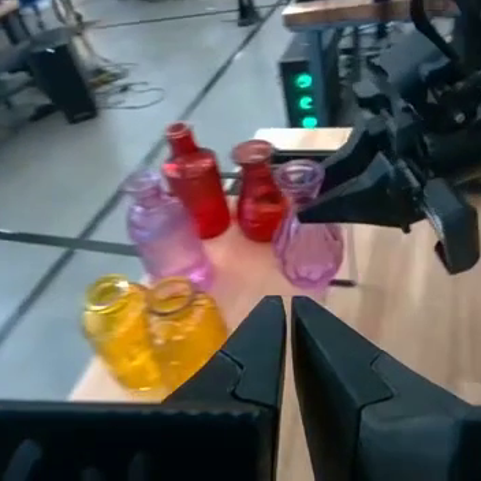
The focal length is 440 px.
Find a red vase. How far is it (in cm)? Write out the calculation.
Position in the image: (191, 175)
Edges: (172, 124), (218, 234)
Size in pixels = sqrt((218 - 172)**2 + (234 - 124)**2) = 119 px
Actual size ~ 12.9 cm
Depth = focal length * actual size / size in pixels = 440 * 12.9 / 119 = 47.7 cm
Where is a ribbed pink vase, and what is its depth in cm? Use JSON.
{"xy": [308, 243], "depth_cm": 35.8}
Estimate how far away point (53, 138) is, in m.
3.245
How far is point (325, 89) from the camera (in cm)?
219.8
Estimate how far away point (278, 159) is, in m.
0.860
